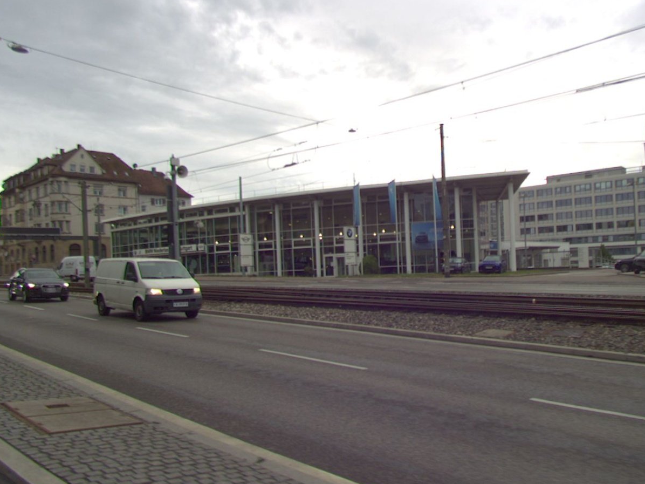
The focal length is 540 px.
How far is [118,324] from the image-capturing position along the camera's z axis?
17854 millimetres

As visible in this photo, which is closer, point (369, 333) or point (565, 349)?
point (565, 349)

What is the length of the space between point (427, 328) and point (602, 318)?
163 inches

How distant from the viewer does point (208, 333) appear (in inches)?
579

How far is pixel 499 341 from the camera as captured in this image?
11091 mm

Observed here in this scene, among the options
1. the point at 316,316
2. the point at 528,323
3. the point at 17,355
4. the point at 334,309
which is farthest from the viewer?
the point at 334,309

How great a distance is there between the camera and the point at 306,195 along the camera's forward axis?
190ft

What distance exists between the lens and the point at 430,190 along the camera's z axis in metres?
54.8

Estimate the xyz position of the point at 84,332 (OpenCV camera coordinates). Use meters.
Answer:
(-6.52, 2.46, 15.70)

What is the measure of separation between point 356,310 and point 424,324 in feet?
12.9

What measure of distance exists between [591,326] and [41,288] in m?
25.4

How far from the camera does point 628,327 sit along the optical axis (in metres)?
11.1

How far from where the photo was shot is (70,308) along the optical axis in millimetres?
26045

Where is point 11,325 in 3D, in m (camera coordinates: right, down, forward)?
(-9.72, 2.59, 18.13)

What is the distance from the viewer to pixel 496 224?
2502 inches

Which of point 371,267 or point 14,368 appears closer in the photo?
point 14,368

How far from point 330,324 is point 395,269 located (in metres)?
42.1

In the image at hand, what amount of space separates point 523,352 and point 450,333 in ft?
7.68

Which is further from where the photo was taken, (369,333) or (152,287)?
(152,287)

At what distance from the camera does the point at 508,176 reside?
48389 millimetres

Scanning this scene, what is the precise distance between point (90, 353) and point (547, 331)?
9.76 metres

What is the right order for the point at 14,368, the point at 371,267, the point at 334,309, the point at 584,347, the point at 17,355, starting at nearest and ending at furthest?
the point at 14,368 → the point at 584,347 → the point at 17,355 → the point at 334,309 → the point at 371,267

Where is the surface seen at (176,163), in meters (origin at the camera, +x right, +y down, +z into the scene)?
(-6.00, -3.14, 23.40)
